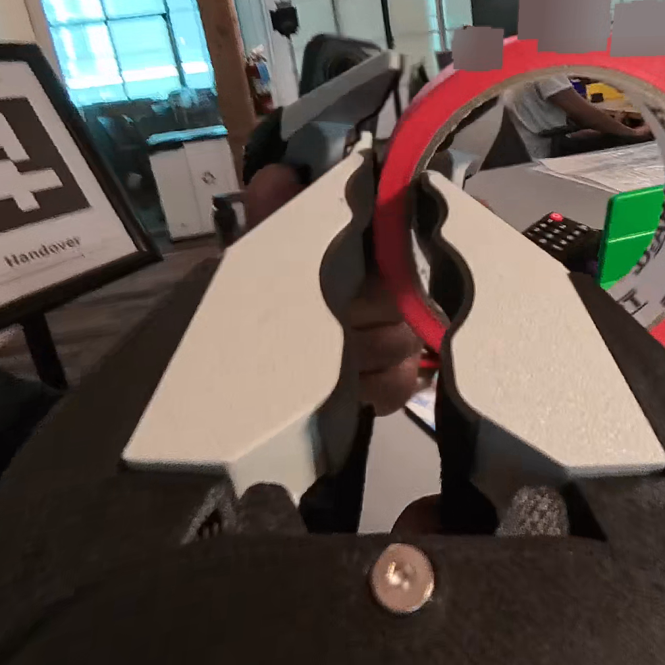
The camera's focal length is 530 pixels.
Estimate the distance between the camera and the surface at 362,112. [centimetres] The camera is 14.9 cm from the surface at 362,112.
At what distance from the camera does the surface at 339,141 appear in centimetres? Somewhere near 16.5 cm.
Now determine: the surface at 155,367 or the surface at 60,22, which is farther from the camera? The surface at 60,22 lies farther out.
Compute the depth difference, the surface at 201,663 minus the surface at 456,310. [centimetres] Close to -4.8 cm.
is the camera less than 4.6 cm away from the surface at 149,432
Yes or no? No
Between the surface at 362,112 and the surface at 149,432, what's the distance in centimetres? Straight line: 11.2 cm.
